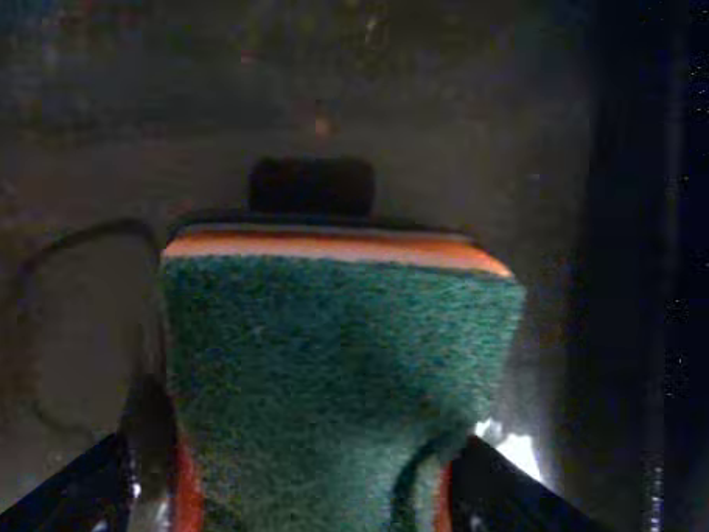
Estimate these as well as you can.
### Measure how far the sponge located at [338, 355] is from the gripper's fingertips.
about 1.1 in

